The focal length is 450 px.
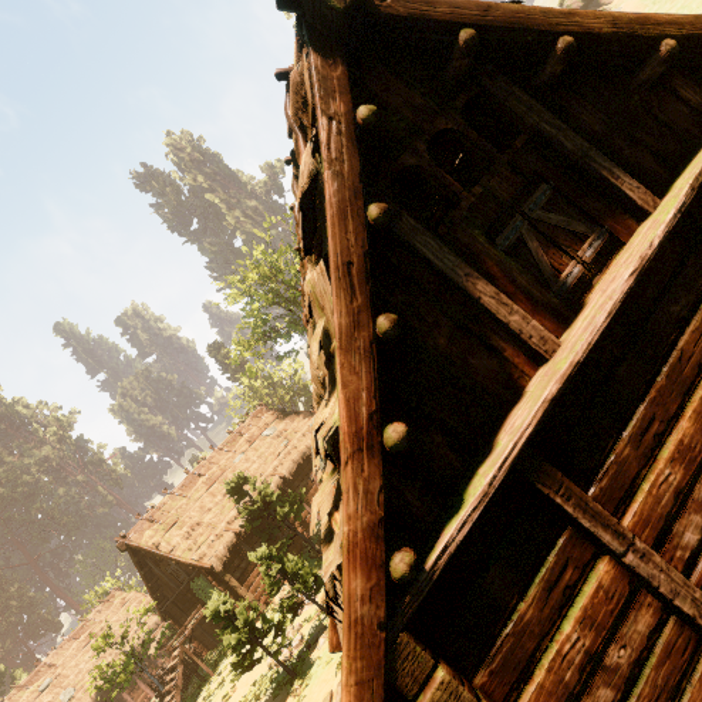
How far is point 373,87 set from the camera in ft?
15.4

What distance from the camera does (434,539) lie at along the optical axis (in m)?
3.78

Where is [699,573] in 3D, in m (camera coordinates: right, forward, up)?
(2.97, 3.86, -1.86)

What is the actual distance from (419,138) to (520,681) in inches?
192

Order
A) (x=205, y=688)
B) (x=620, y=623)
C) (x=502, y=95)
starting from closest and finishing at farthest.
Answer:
1. (x=620, y=623)
2. (x=502, y=95)
3. (x=205, y=688)

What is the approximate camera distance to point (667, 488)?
391cm

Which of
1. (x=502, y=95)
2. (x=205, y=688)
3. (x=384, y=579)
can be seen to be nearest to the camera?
(x=384, y=579)

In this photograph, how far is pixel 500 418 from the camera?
4266 mm

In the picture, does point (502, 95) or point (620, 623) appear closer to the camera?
point (620, 623)

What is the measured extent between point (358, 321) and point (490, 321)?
1.48m

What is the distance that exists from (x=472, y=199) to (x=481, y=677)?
4136mm

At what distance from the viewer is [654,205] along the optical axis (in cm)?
459

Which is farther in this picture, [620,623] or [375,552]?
[620,623]

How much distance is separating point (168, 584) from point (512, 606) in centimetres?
2900

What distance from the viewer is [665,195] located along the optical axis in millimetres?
4629

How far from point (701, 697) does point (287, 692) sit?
47.0ft

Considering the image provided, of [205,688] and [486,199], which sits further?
[205,688]

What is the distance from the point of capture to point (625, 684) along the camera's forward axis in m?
3.69

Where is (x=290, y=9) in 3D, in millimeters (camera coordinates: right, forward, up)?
(-567, 4101, 3278)

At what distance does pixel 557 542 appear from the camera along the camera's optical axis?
3.83m

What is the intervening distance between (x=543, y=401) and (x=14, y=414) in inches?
3970

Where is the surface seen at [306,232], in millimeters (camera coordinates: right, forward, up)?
(-456, 4765, 1280)

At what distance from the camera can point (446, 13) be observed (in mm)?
4221
